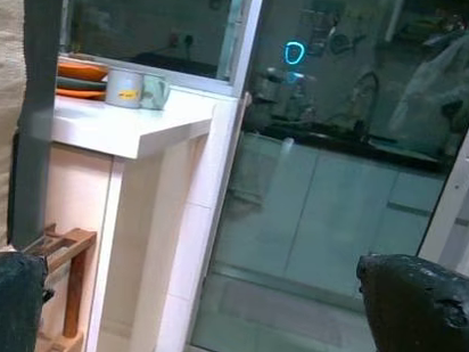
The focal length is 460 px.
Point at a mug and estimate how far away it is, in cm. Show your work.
Location: (134, 89)
Edges: (106, 86), (141, 90)
Apparent size = √((141 - 106)² + (90 - 86)²) = 35 px
True size ≈ 7.3 cm
Distance = focal length × true size / apparent size = 460 × 7.3 / 35 = 95.9 cm
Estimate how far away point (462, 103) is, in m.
1.023
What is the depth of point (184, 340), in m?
1.253
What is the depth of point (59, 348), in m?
0.731
